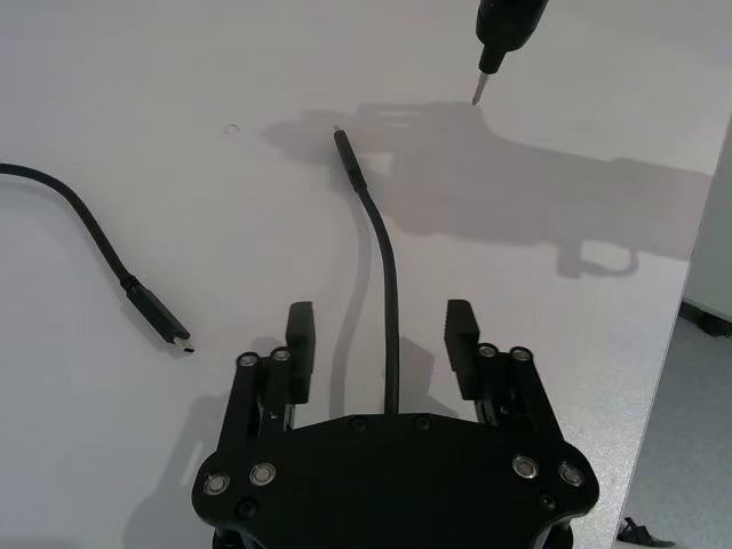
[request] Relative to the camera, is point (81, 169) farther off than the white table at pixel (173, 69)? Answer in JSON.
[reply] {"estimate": false}
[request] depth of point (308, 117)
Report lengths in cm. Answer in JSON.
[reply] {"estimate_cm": 25.9}
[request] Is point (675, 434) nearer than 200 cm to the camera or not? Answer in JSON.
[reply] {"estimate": true}
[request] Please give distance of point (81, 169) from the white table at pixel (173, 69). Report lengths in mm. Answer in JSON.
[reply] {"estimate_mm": 92}
